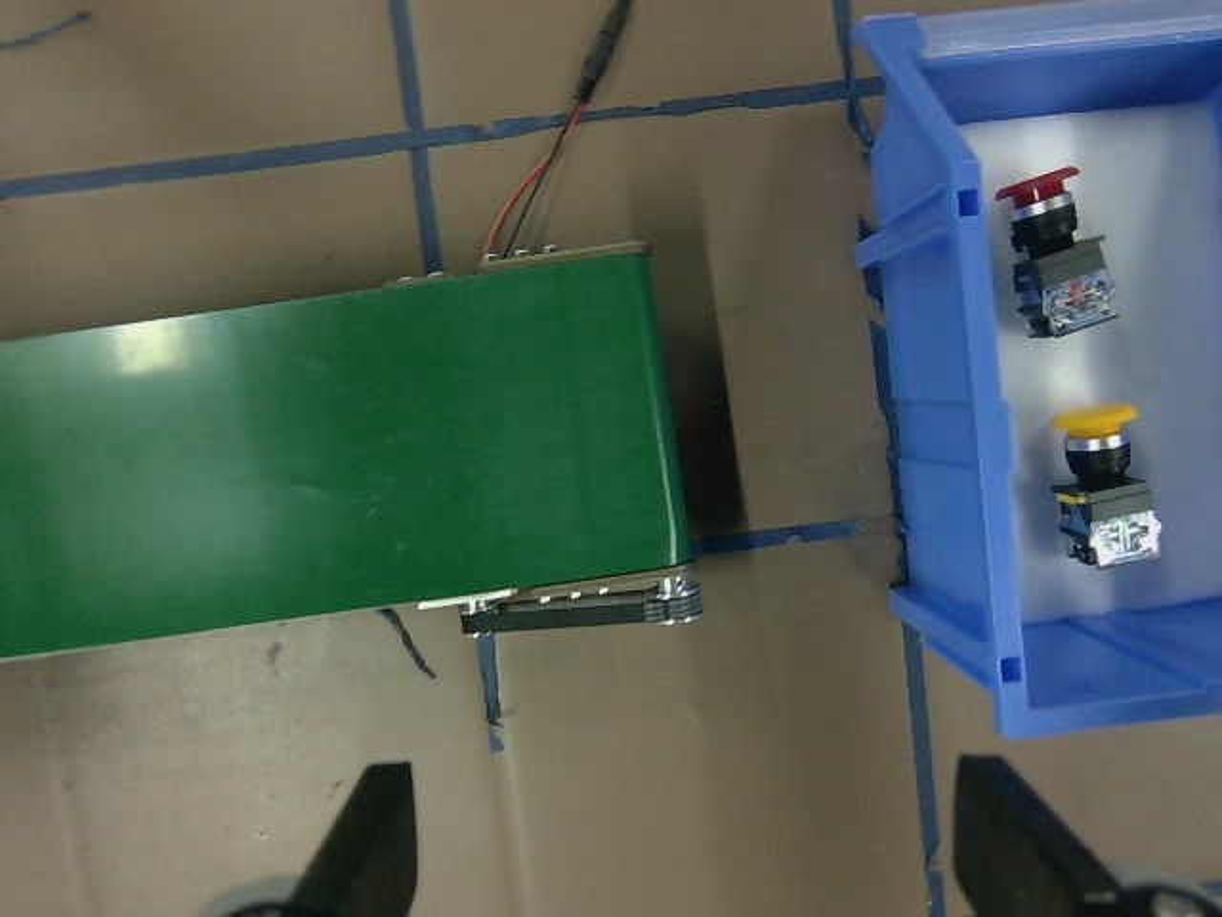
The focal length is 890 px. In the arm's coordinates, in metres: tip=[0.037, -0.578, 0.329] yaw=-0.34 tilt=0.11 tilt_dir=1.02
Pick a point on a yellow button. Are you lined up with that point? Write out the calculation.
Yellow button: at (1096, 421)
Where the gripper would land: (630, 577)
Offset right in the image: about 0.230 m
Offset up in the image: about 0.070 m
Image right, in the arm's axes = (cos(yaw), sin(yaw)) = (cos(-0.34), sin(-0.34)) = (0.943, -0.333)
Image up, in the arm's axes = (-sin(yaw), cos(yaw)) = (0.333, 0.943)
Move = offset right * image right + offset up * image up = 0.230 * (0.943, -0.333) + 0.070 * (0.333, 0.943) = (0.240, -0.011) m
Goal = tip + move = (0.037, -0.578) + (0.240, -0.011) = (0.277, -0.589) m
Length of the move = sqrt(0.240^2 + (-0.011)^2) = 0.240 m
Lined up (within 0.02 m)? 0.240 >= 0.02, so no
